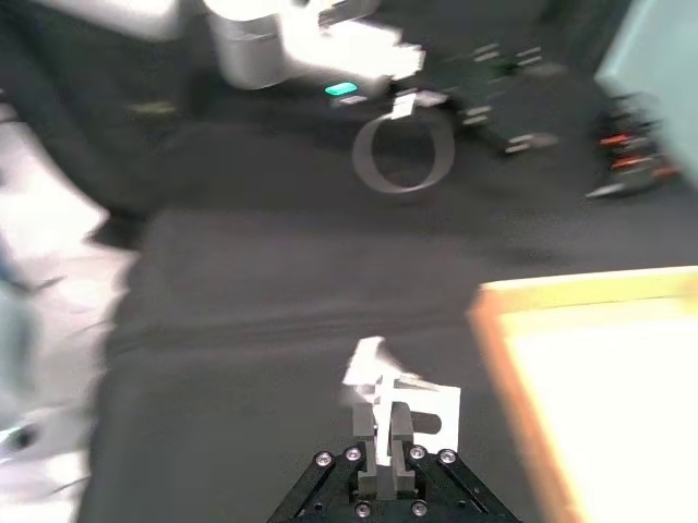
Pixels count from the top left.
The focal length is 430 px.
How far is the surface at (536, 341) from the box @ (512, 365)? No need to be exact.
6 cm
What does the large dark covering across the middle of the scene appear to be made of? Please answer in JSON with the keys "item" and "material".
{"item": "large dark covering", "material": "fabric"}
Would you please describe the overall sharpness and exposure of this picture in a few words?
Blurry background, with overexposed bright areas.
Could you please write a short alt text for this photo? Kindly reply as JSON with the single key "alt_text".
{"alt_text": "A black robotic gripper holds a white piece with a slot in it above a dark cloth-like surface, with a bright, wood-coloured-edged tray or box to the right."}
How far is the box @ (512, 365) from me, looking through this camera? No need to be exact.
29 cm
